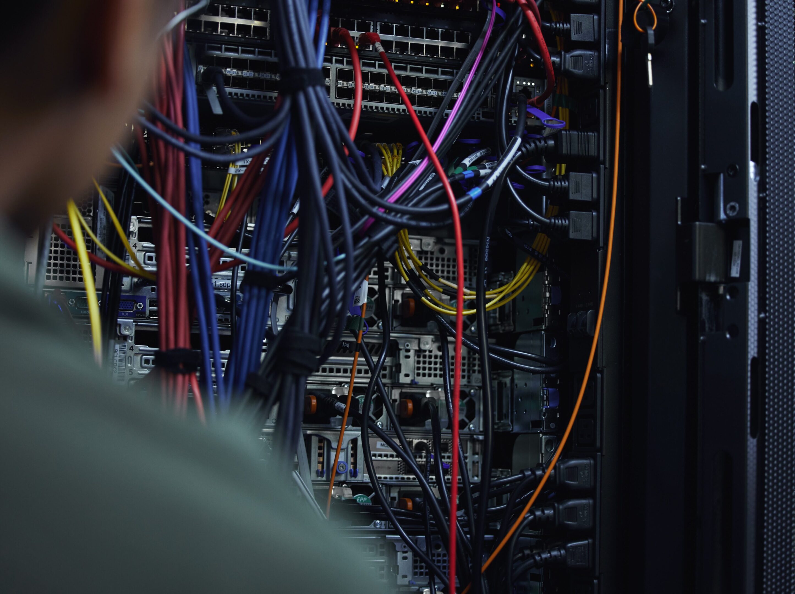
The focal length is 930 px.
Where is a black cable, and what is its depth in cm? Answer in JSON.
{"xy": [369, 451], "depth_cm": 108.6}
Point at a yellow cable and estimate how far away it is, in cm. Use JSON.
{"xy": [87, 280], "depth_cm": 88.1}
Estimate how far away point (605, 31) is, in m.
1.093
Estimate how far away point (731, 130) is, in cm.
101.9
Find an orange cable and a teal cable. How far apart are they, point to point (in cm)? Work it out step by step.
Orange cable: pixel (347, 408), depth ≈ 107.2 cm
Teal cable: pixel (191, 225), depth ≈ 85.3 cm
Difference in the image plane ≈ 23.4 cm
Depth difference = 107.2 - 85.3 = 21.9 cm
Total distance = sqrt(difference in the image plane^2 + depth difference^2) = sqrt(23.4^2 + 21.9^2) = 32.0 cm
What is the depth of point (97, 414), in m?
0.485
